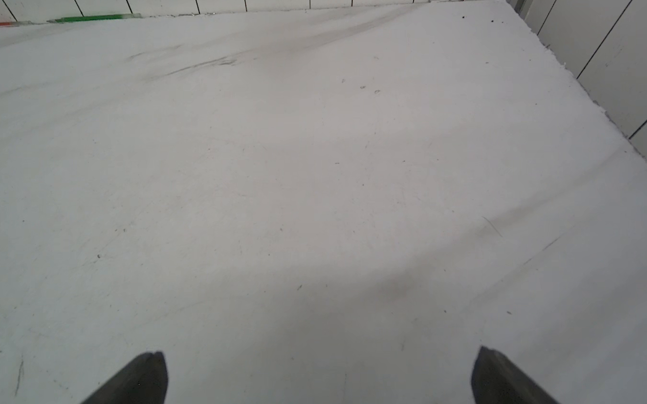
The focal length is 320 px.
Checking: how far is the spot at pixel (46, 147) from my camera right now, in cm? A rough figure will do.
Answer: 23cm
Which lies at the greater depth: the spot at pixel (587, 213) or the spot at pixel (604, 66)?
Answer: the spot at pixel (604, 66)
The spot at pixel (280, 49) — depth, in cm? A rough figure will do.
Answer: 31cm
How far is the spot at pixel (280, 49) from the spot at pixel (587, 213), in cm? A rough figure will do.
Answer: 27cm
